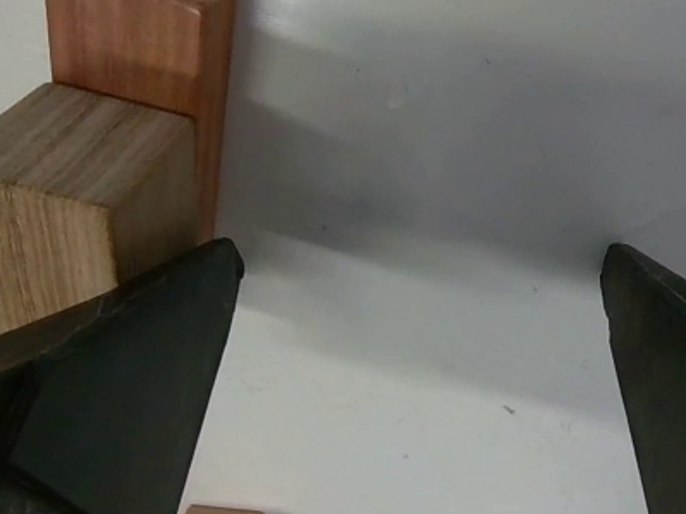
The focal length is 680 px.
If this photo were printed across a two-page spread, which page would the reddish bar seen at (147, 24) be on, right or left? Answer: left
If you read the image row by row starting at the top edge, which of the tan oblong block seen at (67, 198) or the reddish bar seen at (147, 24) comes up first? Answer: the reddish bar
